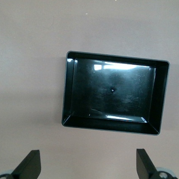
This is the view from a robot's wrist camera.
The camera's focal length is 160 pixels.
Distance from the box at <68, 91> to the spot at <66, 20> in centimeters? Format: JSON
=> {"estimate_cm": 26.1}
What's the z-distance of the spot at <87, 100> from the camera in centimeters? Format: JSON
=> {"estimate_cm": 62.0}
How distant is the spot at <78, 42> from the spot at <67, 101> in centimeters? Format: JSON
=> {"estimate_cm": 22.0}
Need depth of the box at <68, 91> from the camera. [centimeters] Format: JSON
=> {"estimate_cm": 58.7}
